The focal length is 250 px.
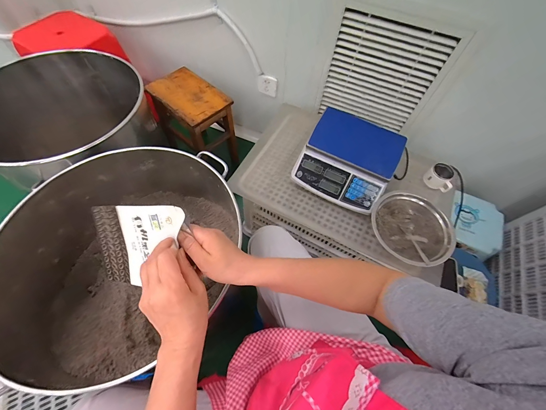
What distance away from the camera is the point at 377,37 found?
82.0cm

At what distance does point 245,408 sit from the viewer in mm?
446

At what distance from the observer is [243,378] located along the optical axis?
50.3 centimetres

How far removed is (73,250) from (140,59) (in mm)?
1042

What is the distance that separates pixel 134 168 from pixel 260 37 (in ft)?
2.430

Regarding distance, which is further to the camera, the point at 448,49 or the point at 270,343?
the point at 448,49

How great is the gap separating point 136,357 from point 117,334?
0.311 feet

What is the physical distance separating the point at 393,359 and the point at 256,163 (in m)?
0.630

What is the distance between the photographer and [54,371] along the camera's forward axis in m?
0.490

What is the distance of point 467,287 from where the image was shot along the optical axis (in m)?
0.780

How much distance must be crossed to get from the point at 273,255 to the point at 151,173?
1.406 ft

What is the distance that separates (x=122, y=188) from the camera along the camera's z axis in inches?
28.19

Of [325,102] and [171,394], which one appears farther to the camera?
[325,102]

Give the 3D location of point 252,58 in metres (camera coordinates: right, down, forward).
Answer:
(-0.084, -0.612, 1.031)

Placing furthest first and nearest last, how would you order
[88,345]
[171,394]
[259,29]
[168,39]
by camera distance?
[168,39]
[259,29]
[88,345]
[171,394]

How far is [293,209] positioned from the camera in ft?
2.513

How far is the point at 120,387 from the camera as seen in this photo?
1.422ft

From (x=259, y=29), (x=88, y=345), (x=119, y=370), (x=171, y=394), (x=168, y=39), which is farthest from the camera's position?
(x=168, y=39)

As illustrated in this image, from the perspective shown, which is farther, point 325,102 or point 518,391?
point 325,102

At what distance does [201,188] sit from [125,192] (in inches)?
8.45

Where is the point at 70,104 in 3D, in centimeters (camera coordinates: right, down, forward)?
(-71.2, -35.4, 86.7)

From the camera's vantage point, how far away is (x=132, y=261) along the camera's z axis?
0.412m

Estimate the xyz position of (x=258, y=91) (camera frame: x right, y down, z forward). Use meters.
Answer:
(-0.066, -0.518, 1.130)
